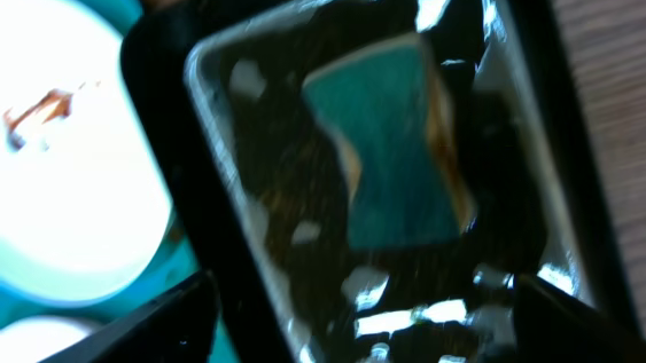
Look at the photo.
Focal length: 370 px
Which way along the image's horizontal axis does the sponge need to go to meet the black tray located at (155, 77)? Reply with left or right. Left
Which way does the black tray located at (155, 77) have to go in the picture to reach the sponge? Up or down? Down
